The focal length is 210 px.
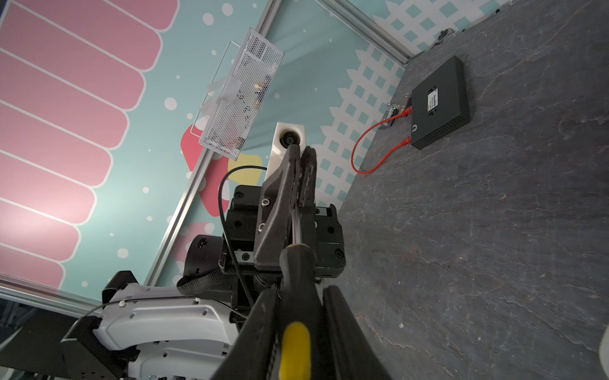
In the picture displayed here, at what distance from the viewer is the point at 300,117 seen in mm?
644

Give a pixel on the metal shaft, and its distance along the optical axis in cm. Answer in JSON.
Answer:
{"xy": [296, 224], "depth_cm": 13.3}

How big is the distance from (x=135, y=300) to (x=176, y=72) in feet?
1.69

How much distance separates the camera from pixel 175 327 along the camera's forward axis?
0.862 ft

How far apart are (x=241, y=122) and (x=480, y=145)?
0.44 meters

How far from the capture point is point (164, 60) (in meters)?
0.55

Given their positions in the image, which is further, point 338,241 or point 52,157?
point 52,157

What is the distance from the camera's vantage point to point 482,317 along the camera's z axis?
0.800 ft

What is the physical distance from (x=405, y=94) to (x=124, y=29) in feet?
2.42

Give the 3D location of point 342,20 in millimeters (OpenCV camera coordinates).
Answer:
(126, -453, 631)

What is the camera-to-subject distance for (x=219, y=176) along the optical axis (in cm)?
61.9

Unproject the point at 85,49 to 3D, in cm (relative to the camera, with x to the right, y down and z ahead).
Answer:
(-52.0, -30.3, 51.3)

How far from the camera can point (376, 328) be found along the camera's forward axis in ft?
1.20

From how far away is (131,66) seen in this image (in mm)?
538

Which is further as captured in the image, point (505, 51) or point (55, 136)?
point (55, 136)

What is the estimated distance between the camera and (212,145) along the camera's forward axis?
46.3 centimetres

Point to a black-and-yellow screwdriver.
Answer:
(296, 282)

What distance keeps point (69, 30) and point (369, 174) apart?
802 millimetres

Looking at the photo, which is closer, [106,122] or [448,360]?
[448,360]
